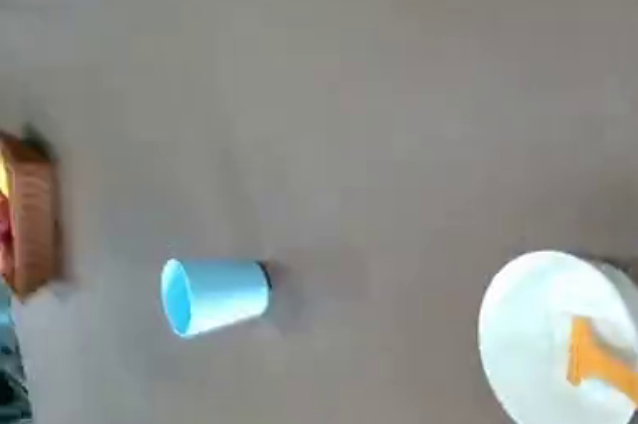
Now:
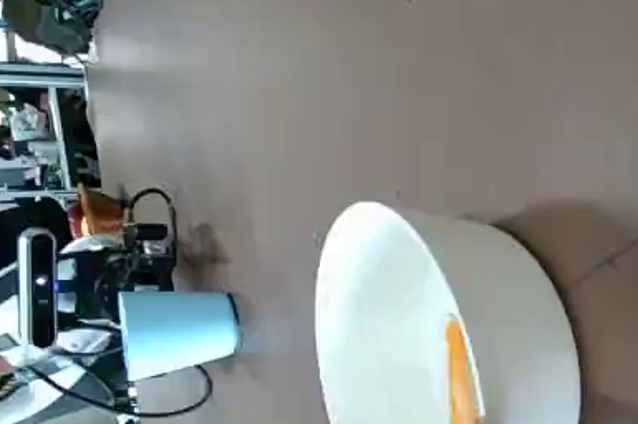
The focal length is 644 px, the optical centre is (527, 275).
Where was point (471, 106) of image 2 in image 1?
[594, 191]
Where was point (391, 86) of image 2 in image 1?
[519, 160]
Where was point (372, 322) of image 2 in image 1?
[517, 312]
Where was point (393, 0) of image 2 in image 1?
[528, 107]
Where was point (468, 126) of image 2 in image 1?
[590, 202]
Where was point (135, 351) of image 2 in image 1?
[201, 315]
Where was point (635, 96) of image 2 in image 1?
out of view
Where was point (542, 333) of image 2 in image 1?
out of view
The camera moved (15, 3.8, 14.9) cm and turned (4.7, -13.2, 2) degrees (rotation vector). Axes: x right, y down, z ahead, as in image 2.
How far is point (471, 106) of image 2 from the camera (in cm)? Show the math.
Same point in image 1: (594, 191)
Lens distortion: small
With the camera's turn undone = (594, 191) rotated by (-4.7, 13.2, -2) degrees = (747, 236)
Shift in x = 747 - 471 = 276 px
Pixels from centre = 747 - 527 = 220 px
Depth = (focal length × move right - pixels from centre × move ahead) / shift = (644 × 15 - 220 × 14.9) / 276 = (9660 - 3278) / 276 = 6382 / 276 = 23.1 cm
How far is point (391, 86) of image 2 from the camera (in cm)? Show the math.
Same point in image 1: (519, 160)
Lens distortion: small
With the camera's turn undone = (519, 160) rotated by (-4.7, 13.2, -2) degrees = (666, 210)
Shift in x = 666 - 391 = 275 px
Pixels from centre = 666 - 527 = 139 px
Depth = (focal length × move right - pixels from centre × move ahead) / shift = (644 × 15 - 139 × 14.9) / 275 = (9660 - 2071.1) / 275 = 7588.9 / 275 = 27.6 cm
